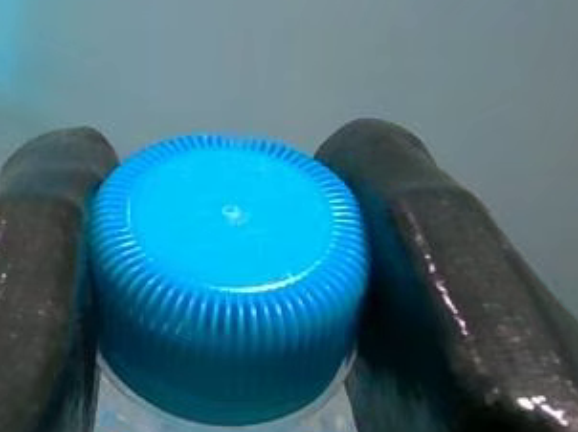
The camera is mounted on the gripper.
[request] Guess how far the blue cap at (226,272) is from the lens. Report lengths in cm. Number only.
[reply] 7.4
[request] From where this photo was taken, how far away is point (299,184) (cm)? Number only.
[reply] 8.4
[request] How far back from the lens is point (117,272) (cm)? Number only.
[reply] 7.4
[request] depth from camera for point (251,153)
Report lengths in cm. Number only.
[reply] 8.7
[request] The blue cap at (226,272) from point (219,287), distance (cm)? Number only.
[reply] 0.2
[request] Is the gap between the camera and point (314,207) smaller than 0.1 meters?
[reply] Yes.
